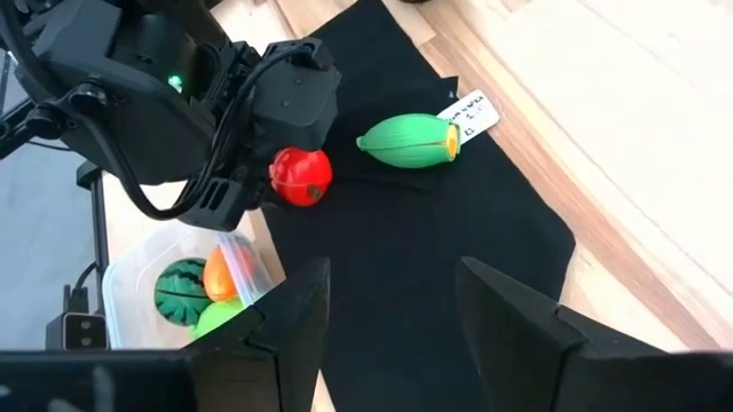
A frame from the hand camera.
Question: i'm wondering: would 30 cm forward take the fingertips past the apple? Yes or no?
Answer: yes

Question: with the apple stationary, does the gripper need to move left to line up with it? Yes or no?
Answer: yes

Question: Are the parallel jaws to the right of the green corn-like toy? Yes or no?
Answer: no

